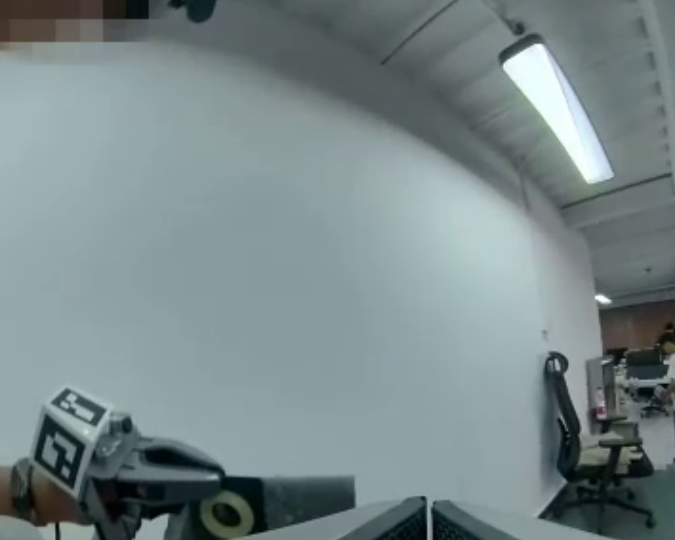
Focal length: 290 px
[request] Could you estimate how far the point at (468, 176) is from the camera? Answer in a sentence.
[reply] In this image, the depth of the point at (468, 176) is roughly 1.466 m.
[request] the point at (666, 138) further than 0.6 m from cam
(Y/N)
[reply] Y
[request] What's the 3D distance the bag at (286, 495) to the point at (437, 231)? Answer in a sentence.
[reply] The bag at (286, 495) and the point at (437, 231) sit about 1.141 m from each other.
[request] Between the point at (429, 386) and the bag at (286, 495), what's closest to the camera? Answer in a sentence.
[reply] Comparing the point at (429, 386) with the bag at (286, 495), the nearer to the camera is the bag at (286, 495).
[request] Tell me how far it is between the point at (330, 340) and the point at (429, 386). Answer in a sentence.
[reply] The point at (330, 340) and the point at (429, 386) sit about 0.422 m from each other.
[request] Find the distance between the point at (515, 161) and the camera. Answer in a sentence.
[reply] The photo places the point at (515, 161) at a depth of 1.873 m.
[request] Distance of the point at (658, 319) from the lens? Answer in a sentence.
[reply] The point at (658, 319) sits 2.924 m from the camera.
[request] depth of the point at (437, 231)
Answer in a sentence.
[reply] In camera coordinates, the point at (437, 231) has a depth of 1.202 m.
